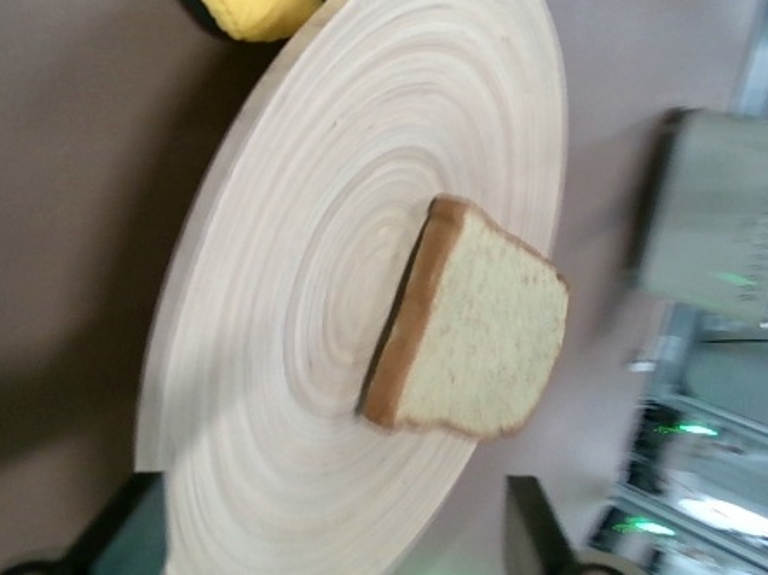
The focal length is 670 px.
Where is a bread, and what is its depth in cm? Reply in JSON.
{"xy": [472, 338], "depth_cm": 35.0}
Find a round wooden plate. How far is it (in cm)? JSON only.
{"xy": [418, 89], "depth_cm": 26.9}
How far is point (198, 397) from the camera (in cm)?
19.1
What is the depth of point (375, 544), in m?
0.345
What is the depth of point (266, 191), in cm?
19.3
